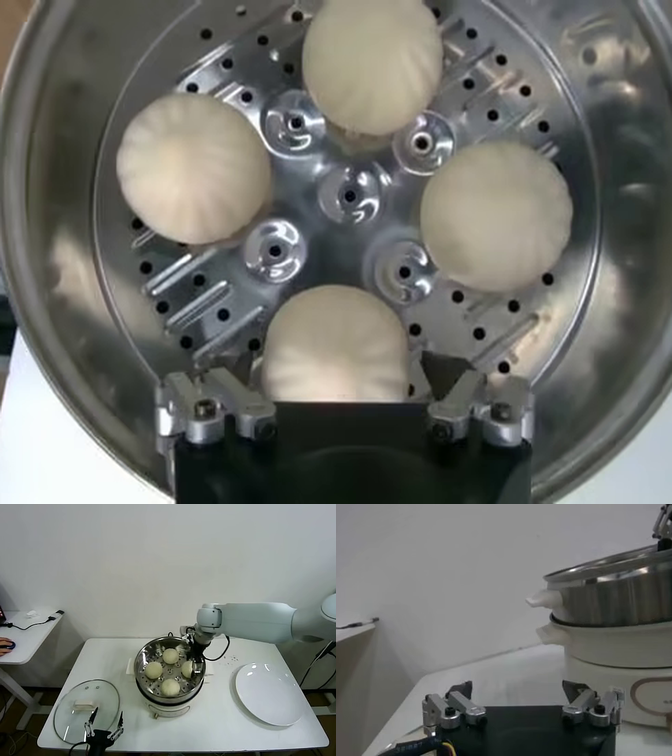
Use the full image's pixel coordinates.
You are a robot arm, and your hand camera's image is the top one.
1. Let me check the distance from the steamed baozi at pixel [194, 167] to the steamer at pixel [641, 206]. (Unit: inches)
8.2
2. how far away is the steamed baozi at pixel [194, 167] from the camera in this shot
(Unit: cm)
20.8
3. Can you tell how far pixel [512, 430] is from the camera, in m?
0.146
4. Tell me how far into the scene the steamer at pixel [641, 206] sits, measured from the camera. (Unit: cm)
20.9
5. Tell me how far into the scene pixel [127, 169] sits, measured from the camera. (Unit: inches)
8.3
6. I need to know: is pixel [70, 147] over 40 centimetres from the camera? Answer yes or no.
no
